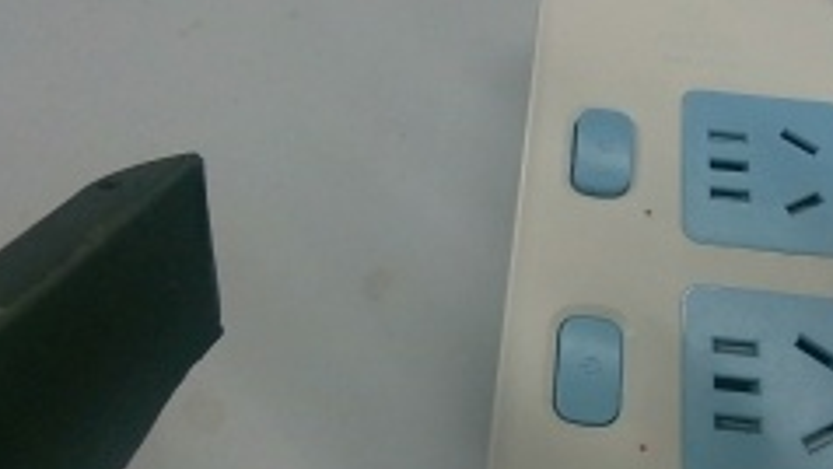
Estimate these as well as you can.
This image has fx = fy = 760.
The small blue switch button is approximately 12 mm in width.
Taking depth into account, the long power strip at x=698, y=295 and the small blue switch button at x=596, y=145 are 34 mm apart.
